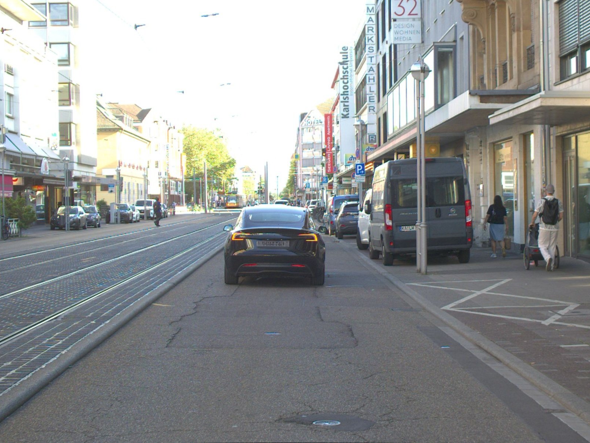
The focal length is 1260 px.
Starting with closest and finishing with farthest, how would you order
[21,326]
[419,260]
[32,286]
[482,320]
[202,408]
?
[202,408]
[21,326]
[482,320]
[32,286]
[419,260]

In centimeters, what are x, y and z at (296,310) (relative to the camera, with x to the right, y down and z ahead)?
(2, 122, 1750)

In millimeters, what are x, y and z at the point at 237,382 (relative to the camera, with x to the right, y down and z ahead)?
(-480, 1331, 10539)

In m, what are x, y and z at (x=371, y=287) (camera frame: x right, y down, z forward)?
(1.35, 1.14, 22.19)

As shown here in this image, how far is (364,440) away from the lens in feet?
26.3

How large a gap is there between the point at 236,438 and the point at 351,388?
2.26m

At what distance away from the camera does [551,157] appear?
30387 mm

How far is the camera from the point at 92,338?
42.7 feet

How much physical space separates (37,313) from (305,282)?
24.2ft

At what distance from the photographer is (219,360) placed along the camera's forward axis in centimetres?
1201

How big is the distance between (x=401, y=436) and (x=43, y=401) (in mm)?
3034

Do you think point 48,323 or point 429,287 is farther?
point 429,287

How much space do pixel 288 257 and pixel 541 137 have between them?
13.0m

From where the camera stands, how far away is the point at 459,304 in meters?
18.4

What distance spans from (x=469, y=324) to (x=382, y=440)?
7422mm

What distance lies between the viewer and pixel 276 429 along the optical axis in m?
8.36

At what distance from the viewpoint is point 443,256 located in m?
31.2

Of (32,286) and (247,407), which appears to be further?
(32,286)

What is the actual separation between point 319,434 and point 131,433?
4.03 ft

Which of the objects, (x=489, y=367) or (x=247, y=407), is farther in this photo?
(x=489, y=367)

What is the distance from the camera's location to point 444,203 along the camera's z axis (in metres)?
28.8

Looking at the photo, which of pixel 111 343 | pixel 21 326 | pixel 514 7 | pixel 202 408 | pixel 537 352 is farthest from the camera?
pixel 514 7

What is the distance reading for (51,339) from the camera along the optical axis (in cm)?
1303
